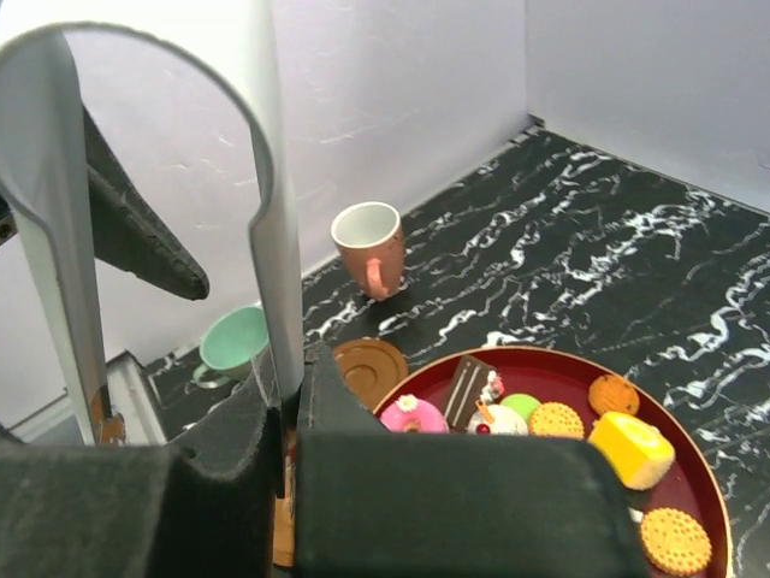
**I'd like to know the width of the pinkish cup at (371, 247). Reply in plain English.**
It's about 7.6 centimetres across.

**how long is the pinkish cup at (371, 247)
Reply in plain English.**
Somewhere around 12.0 centimetres.

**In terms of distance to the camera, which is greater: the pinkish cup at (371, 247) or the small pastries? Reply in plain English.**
The pinkish cup, by depth.

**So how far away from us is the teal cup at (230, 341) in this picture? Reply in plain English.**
Roughly 63.5 centimetres from the viewpoint.

